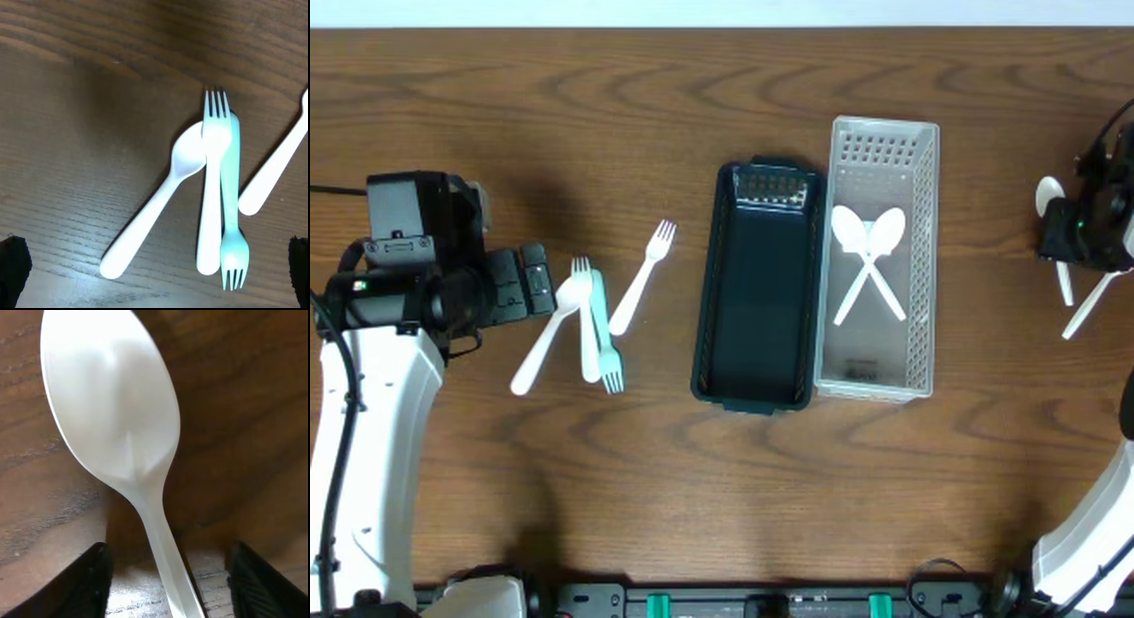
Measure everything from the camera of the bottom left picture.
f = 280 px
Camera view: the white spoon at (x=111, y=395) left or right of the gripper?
From what I can see, left.
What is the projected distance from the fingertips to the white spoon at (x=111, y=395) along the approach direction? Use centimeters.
About 1.7 cm along the axis.
